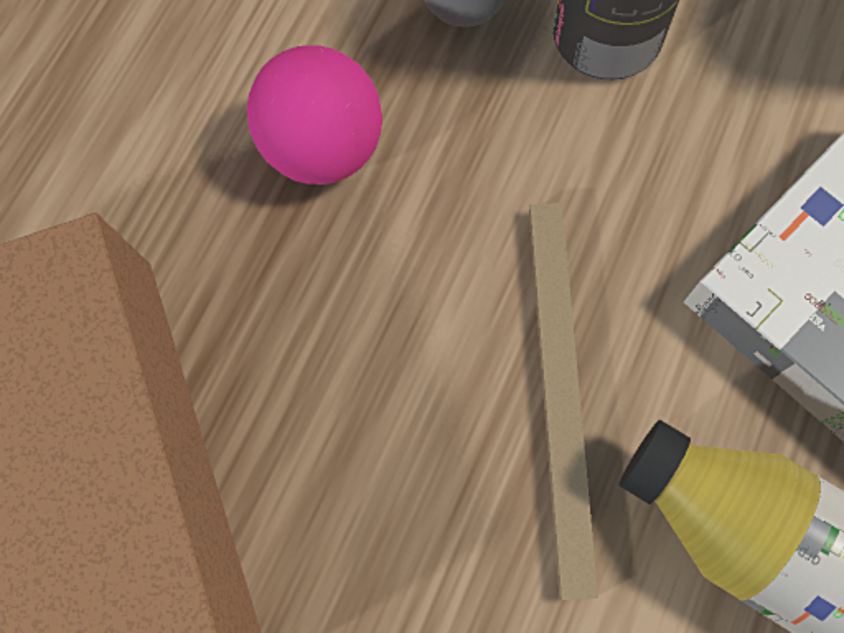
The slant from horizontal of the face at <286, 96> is 21 degrees.
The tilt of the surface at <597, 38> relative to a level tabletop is 90 degrees.
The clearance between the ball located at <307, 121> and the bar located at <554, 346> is 71 millimetres.
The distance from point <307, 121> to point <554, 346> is 135 millimetres.
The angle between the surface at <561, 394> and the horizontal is 0 degrees.
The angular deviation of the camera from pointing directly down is 18 degrees.
